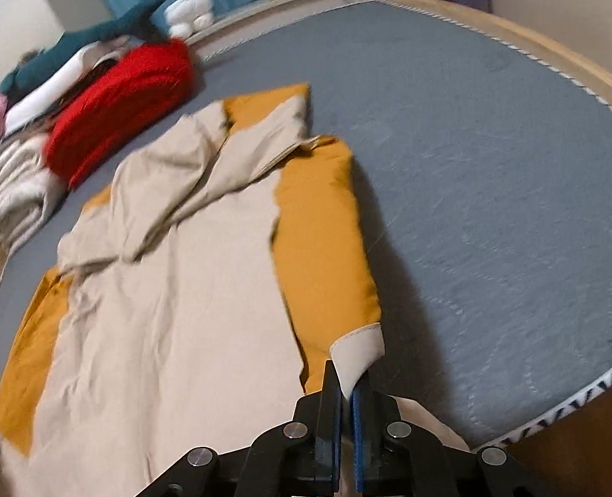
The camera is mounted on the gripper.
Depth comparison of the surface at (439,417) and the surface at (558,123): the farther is the surface at (558,123).
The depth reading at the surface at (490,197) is 28.4 cm.
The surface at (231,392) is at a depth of 24.7 cm.
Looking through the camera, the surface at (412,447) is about 6.5 cm away.
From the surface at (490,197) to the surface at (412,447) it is 29.6 cm.
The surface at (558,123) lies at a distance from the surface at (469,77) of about 18.7 cm.
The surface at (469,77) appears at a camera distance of 43.9 cm.
